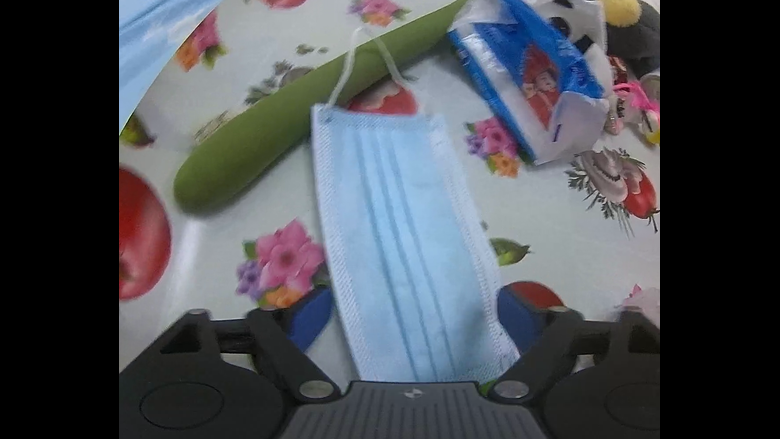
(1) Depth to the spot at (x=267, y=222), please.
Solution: The distance from the camera to the spot at (x=267, y=222) is 7.1 in.
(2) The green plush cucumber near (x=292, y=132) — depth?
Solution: The green plush cucumber near (x=292, y=132) sits 7.4 in from the camera.
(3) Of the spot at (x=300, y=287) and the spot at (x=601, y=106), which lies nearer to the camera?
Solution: Of the spot at (x=300, y=287) and the spot at (x=601, y=106), the lower depth value goes to the spot at (x=300, y=287).
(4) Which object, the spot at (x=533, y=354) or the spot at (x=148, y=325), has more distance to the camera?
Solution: Checking the spot at (x=533, y=354) against the spot at (x=148, y=325), the farther from the camera turns out to be the spot at (x=148, y=325).
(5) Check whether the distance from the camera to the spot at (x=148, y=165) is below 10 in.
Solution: yep
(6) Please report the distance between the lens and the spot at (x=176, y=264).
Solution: The range from the camera to the spot at (x=176, y=264) is 6.2 in.
